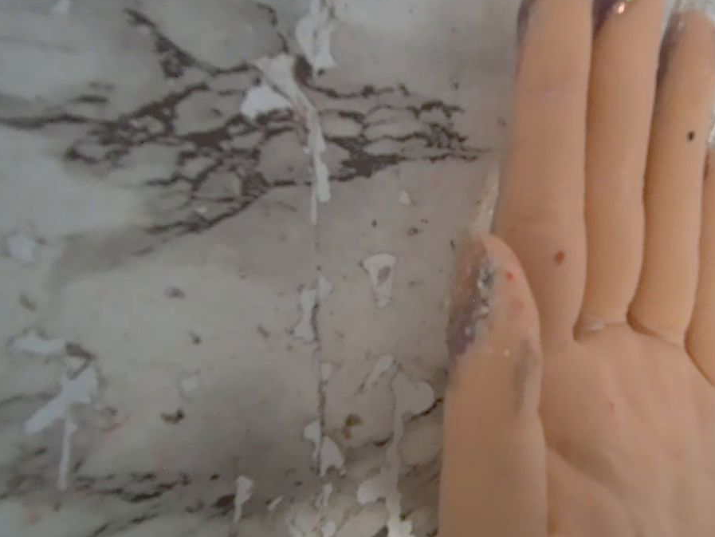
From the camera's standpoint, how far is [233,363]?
0.10 meters

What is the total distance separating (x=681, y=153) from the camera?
0.365ft

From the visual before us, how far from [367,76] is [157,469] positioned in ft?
0.24

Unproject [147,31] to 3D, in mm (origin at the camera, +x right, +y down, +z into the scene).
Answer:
(-30, -33, 88)

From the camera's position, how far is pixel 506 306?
0.09 metres

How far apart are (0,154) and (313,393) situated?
58 millimetres

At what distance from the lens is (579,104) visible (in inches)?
3.87

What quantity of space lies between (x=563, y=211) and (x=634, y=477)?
0.164 ft

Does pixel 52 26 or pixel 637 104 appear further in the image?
pixel 637 104

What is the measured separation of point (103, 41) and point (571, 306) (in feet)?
0.28

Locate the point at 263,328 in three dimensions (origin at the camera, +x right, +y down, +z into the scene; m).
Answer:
(-0.015, 0.010, 0.100)

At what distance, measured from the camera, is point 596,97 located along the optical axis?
0.10 m

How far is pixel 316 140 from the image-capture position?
0.10 metres

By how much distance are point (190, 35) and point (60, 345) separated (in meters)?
0.05

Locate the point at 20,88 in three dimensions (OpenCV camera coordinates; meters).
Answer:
(-0.045, -0.023, 0.084)

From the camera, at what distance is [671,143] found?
112 mm

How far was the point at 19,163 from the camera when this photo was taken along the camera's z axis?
0.09m

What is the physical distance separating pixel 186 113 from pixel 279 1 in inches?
0.92

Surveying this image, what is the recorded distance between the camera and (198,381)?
0.10m

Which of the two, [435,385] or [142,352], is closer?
[142,352]
